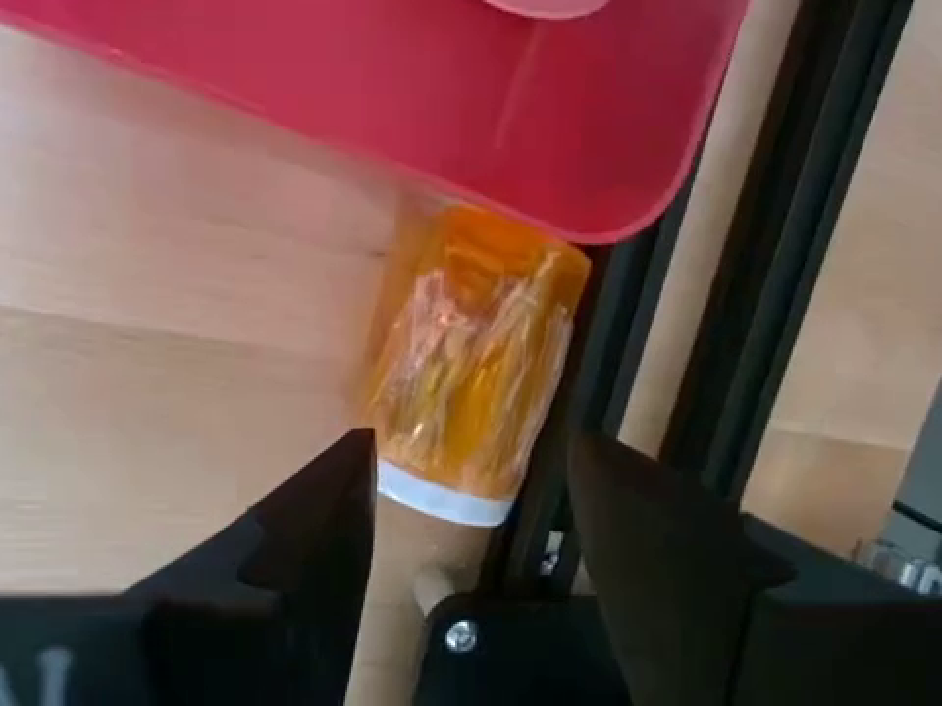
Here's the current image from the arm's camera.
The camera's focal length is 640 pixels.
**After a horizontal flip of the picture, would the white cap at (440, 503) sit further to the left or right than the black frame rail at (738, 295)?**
Right.

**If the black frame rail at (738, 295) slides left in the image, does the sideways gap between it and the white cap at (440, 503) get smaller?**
Yes.

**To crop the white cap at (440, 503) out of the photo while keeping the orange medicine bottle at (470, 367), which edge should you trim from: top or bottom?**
Bottom.

